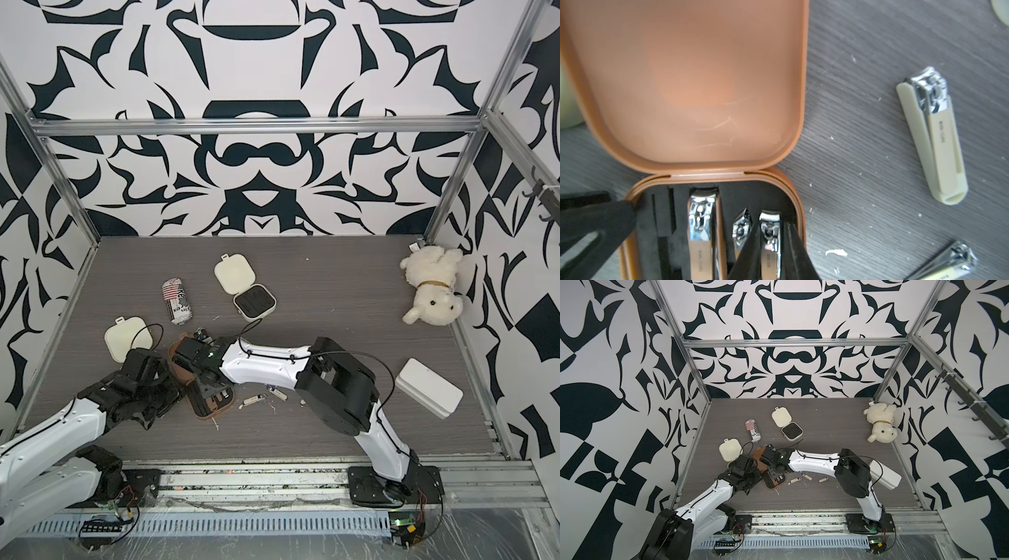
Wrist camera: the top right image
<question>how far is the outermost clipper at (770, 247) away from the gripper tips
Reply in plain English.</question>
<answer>Straight-line range from the fingertips to the outermost clipper at (770, 247): 1.0 centimeters.</answer>
